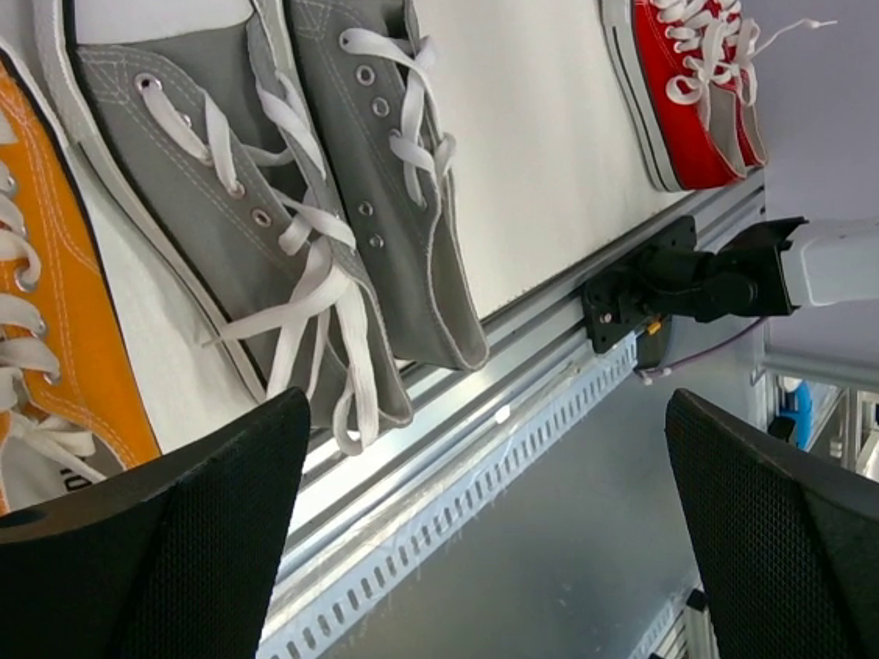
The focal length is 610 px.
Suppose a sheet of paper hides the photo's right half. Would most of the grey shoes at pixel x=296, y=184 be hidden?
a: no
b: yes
a
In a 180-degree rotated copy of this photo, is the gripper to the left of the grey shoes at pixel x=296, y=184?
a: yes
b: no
a
